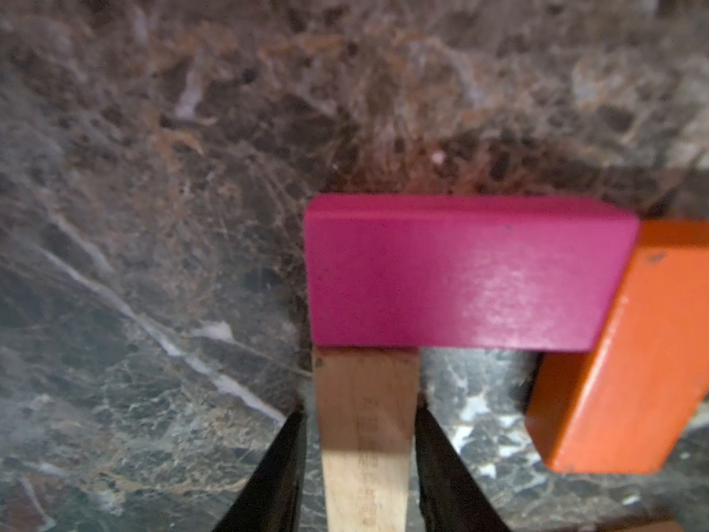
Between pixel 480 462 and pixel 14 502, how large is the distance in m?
0.188

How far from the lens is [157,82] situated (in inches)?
2.37

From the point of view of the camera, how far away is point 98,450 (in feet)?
0.362

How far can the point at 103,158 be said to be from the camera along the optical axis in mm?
67

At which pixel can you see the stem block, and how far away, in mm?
[365, 437], 79 mm

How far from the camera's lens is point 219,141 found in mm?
64

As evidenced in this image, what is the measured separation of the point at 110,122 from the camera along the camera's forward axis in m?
0.064

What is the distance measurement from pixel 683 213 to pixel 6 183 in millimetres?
156

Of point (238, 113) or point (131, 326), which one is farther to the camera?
point (131, 326)

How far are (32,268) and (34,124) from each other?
1.44 inches

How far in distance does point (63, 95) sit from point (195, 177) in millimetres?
29

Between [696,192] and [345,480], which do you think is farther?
[345,480]

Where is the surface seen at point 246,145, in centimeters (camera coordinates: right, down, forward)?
(-2.3, -2.5, 6.4)

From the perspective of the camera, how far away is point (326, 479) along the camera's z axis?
87mm

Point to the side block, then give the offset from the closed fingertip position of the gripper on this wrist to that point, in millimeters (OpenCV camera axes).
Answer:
(657, 350), offset (63, -31, -34)

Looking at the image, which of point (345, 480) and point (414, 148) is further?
point (345, 480)

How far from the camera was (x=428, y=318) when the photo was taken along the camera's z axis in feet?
0.204

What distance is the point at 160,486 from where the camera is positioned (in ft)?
0.385

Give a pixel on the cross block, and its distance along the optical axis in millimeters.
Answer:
[460, 271], 58 millimeters

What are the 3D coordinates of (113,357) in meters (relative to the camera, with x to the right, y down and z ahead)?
(-0.073, 0.026, 0.091)
